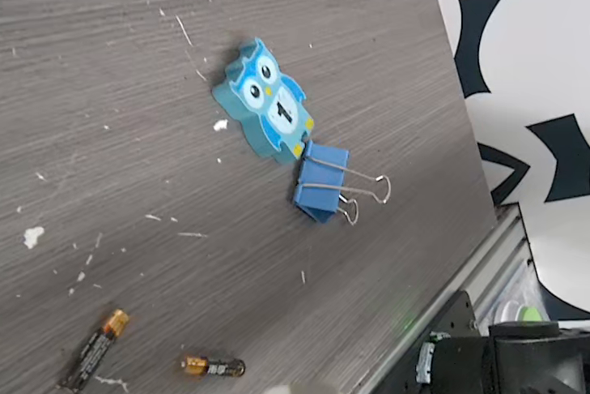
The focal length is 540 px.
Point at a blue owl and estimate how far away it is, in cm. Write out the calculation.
Location: (261, 96)
Endpoints: (234, 62), (302, 152)
Size in the image = sqrt((302 - 234)**2 + (152 - 62)**2) = 113 px
True size ~ 7.1 cm
Depth = focal length * true size / size in the image = 540 * 7.1 / 113 = 33.9 cm
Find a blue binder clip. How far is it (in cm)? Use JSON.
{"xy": [321, 191], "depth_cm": 39.6}
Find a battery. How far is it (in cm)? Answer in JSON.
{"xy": [111, 330], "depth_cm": 27.2}
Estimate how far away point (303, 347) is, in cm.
39.0
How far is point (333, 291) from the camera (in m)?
0.420
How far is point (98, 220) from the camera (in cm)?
28.1
